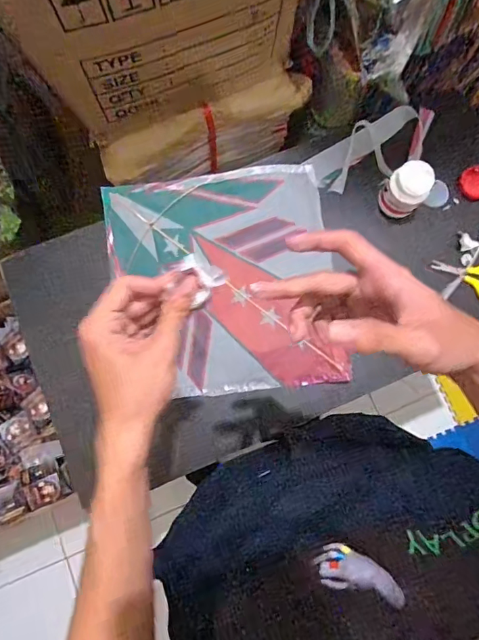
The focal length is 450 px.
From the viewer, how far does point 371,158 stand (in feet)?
2.302

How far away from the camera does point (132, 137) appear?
79.9cm

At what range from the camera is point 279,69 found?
0.799 meters

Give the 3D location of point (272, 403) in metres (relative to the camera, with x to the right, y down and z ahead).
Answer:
(0.047, 0.121, 0.644)

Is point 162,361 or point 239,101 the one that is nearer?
point 162,361

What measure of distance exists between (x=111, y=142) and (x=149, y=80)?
0.155 meters

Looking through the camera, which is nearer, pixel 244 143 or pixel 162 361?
pixel 162 361

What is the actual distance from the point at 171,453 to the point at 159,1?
1.926ft

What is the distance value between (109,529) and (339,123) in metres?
0.835

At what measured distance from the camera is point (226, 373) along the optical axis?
2.129 ft

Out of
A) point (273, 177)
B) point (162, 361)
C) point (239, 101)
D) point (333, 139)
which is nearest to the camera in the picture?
point (162, 361)

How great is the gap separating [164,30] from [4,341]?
2.256 feet

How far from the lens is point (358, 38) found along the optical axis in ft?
2.353

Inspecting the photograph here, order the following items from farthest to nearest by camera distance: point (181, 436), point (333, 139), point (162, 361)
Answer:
point (333, 139)
point (181, 436)
point (162, 361)

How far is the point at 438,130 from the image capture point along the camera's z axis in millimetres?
1048

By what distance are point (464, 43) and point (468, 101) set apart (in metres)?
0.218

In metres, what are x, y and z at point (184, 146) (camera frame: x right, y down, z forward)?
(-0.108, -0.340, 0.867)

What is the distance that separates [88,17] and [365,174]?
439 mm

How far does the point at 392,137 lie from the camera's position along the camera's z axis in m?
0.701

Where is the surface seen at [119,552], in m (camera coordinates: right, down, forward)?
(-0.082, 0.159, 0.309)

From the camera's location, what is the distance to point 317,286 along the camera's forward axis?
0.313 m

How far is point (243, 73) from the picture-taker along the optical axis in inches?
30.22
